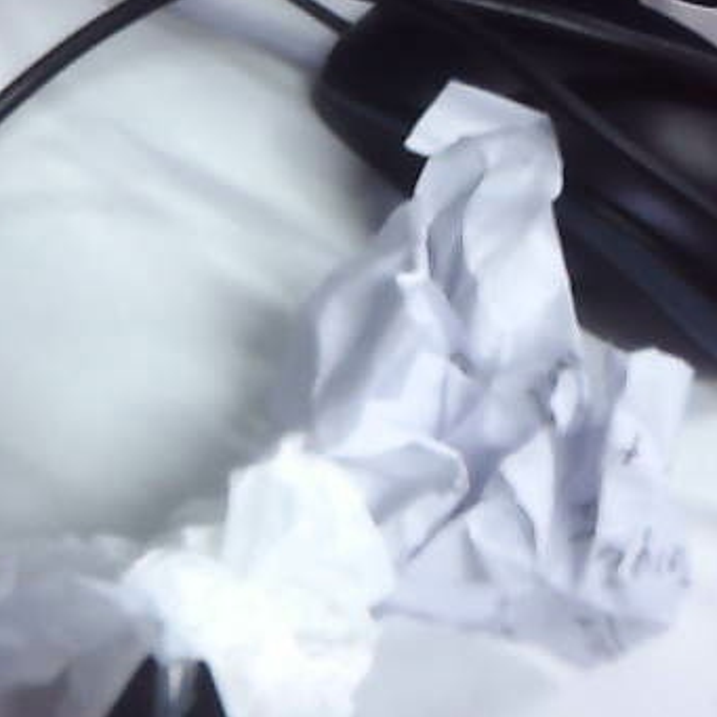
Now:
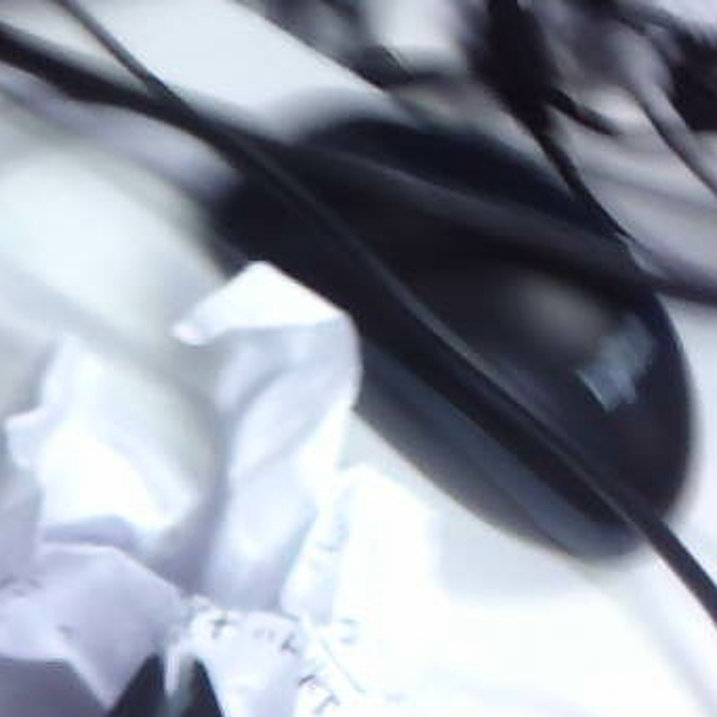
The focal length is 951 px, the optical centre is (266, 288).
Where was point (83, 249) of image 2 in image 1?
[226, 132]
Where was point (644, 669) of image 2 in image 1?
out of view
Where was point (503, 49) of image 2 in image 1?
out of view
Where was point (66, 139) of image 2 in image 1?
[195, 34]
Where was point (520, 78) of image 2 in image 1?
out of view
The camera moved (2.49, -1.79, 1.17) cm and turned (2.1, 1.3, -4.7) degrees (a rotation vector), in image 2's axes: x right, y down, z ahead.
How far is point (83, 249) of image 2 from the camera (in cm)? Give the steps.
Same point in image 1: (226, 132)
Lens distortion: small
Corrected for the turn = (226, 132) rotated by (-2.1, -1.3, 4.7) degrees = (216, 164)
Disparity in x = 216 - 83 = 133 px
Pixels from centre = 216 - 266 = -50 px
Depth = (focal length * move right - pixels from centre * move ahead) / disparity = (951 * 2.49 - (-50) * 1.17) / 133 = (2367.99 - (-58.5)) / 133 = 2426.49 / 133 = 18.2 cm
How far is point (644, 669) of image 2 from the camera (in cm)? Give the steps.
Same point in image 1: out of view, so can't triangulate
Depth: about 17.3 cm
